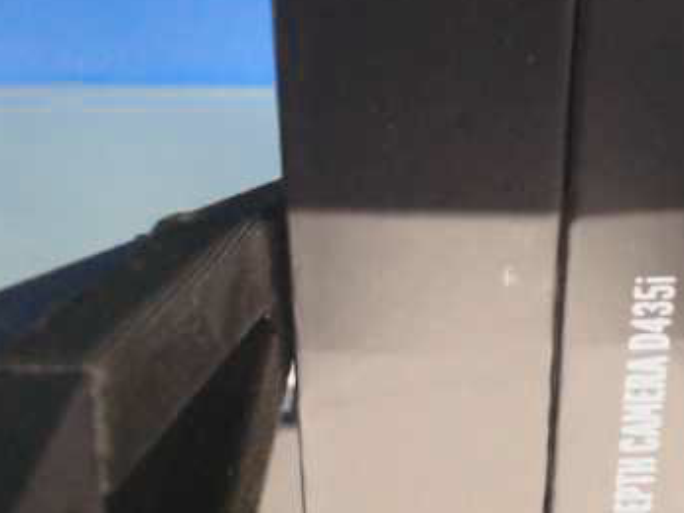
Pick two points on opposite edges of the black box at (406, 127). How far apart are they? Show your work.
Real size ≈ 2.7 cm
Endpoints: (282, 127), (564, 127)
Size in pixels = 564 − 282 = 282 px
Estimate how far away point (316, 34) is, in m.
0.119
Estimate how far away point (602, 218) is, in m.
0.131
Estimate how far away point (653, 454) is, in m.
0.148
